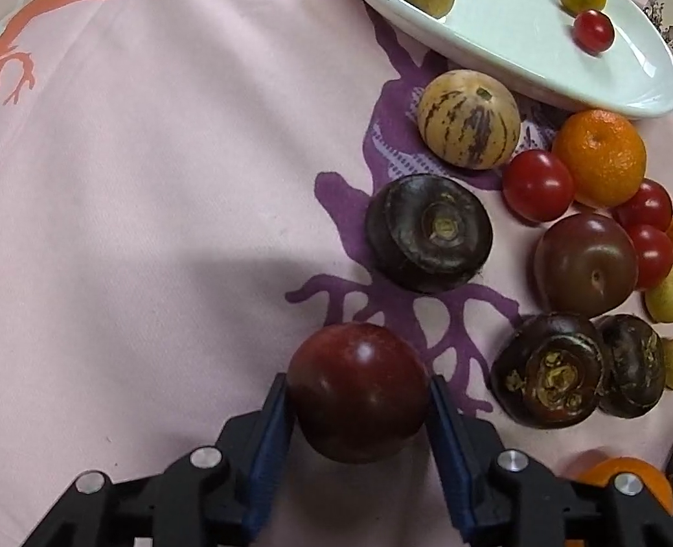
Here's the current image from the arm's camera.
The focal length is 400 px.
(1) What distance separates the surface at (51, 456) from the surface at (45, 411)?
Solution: 0.7in
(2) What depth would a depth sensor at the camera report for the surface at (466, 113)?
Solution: 5.1in
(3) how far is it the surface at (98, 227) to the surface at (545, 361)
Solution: 6.5in
